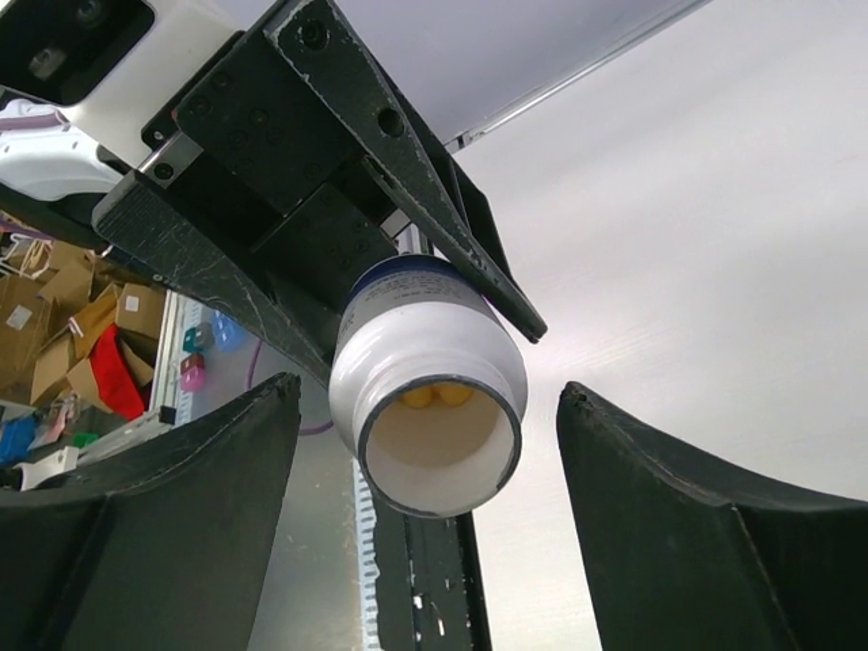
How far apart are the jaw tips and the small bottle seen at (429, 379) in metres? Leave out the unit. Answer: 0.043
